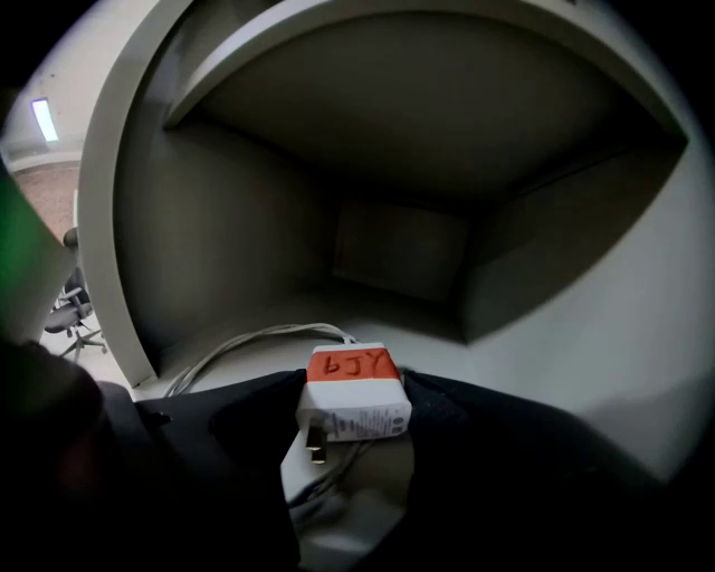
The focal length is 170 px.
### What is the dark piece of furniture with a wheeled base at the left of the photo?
Chair

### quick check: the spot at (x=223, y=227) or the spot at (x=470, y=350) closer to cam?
The closer one is the spot at (x=223, y=227).

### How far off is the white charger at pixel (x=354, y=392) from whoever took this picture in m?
It's roughly 0.076m from the lens.

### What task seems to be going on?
The gripper seems to be putting a charger into a drawer or cabinet compartment, or taking it out.

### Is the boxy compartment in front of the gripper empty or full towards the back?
Empty

